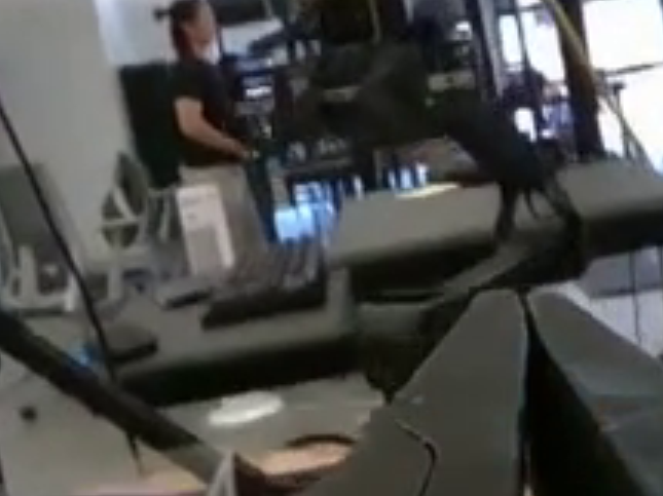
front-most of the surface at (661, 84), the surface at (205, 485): The surface at (205, 485).
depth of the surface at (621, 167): 1.44 m.
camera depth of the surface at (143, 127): 5.79 m.
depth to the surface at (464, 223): 1.22 m.
